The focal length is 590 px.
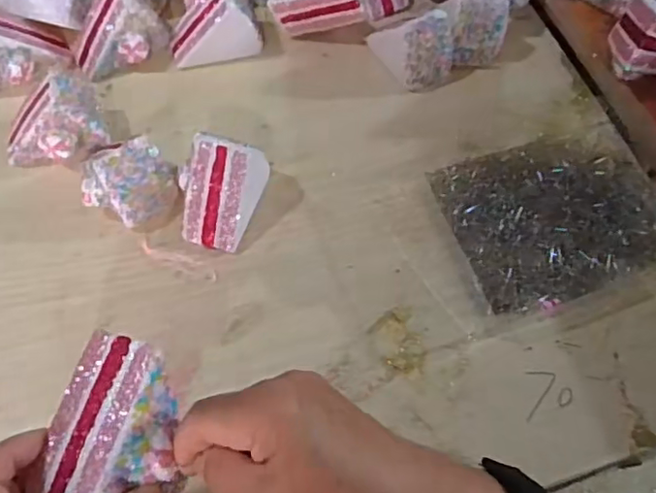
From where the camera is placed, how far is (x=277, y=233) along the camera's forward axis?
52.0 centimetres

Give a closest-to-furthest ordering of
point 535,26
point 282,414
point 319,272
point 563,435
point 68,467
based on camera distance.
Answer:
point 282,414
point 68,467
point 563,435
point 319,272
point 535,26

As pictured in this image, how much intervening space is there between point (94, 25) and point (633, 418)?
1.986ft

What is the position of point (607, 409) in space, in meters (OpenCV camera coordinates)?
(0.216, 0.126, 0.455)

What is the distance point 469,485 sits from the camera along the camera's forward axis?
283mm

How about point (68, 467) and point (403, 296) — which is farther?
point (403, 296)

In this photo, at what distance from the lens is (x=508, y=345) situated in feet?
1.55

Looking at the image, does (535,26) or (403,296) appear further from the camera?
(535,26)

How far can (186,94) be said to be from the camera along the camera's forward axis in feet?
1.95

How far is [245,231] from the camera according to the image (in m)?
0.51

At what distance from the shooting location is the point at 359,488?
0.844 feet

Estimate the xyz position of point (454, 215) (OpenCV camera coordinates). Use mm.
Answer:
(111, -27, 518)

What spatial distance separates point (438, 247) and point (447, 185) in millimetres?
60

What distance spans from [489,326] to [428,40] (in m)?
0.28

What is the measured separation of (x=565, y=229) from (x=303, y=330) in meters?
0.24

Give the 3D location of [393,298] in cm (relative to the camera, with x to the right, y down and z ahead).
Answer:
(5.5, 4.3, 49.0)

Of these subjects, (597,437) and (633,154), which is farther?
(633,154)

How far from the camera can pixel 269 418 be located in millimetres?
264

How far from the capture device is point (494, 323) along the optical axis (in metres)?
0.48

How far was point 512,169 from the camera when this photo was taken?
0.55 meters

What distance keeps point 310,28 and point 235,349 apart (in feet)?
1.16

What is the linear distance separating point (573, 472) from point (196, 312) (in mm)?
312

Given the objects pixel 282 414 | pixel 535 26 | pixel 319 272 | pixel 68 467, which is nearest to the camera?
pixel 282 414
